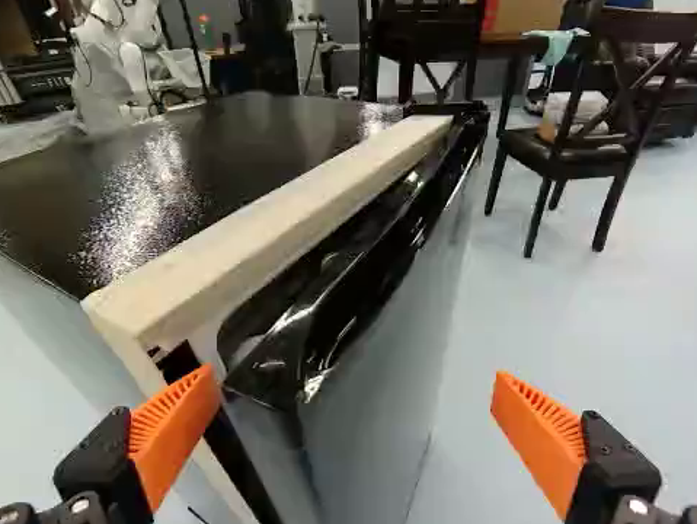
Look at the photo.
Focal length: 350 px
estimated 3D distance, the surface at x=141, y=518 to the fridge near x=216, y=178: 26.2 cm
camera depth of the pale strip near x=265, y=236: 22.3 cm
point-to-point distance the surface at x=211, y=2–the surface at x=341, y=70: 109.8 cm
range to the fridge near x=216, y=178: 31.4 cm
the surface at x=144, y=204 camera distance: 27.8 cm
